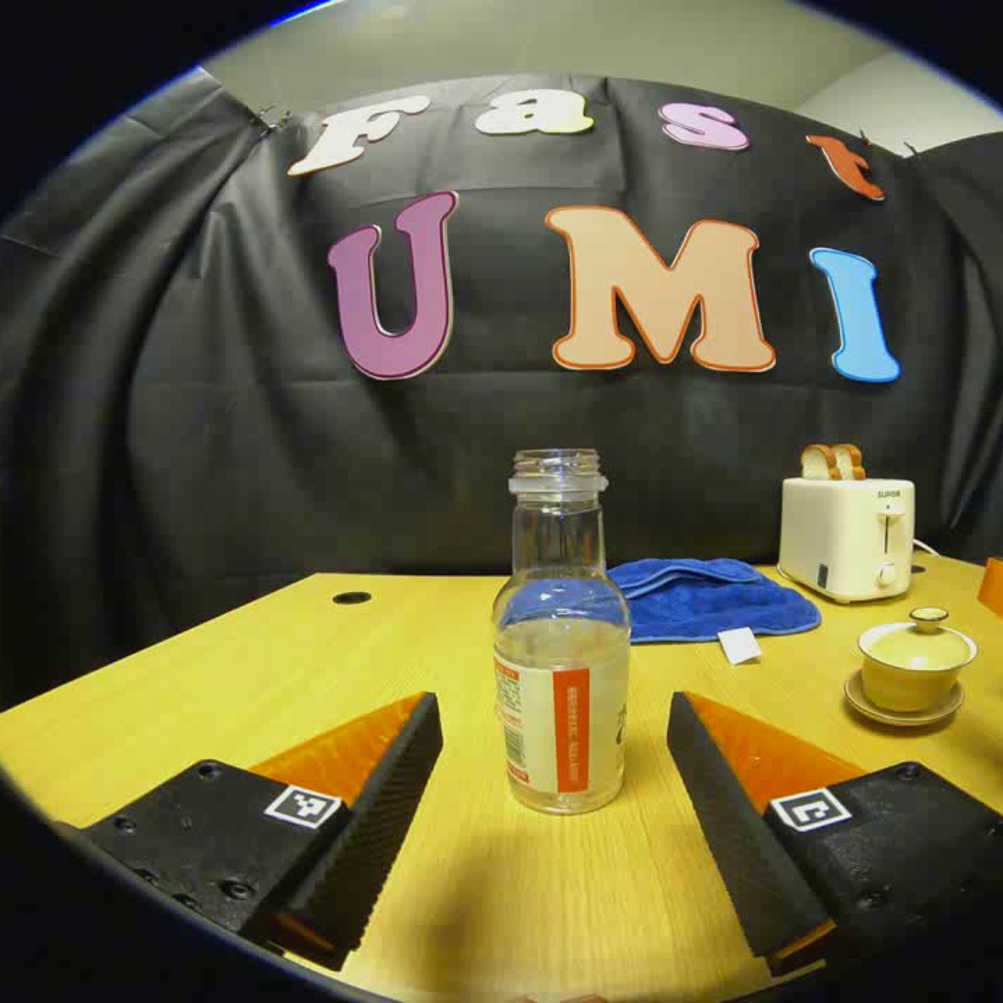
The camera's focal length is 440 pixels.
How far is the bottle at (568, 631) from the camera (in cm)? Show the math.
Actual size ~ 5.2 cm
Endpoints: (495, 631), (630, 631)
Size in the image = 630 - 495 = 135 px
Distance = focal length * actual size / size in the image = 440 * 5.2 / 135 = 16.9 cm
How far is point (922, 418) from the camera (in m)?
0.58
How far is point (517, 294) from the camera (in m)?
0.56
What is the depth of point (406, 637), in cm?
42.0
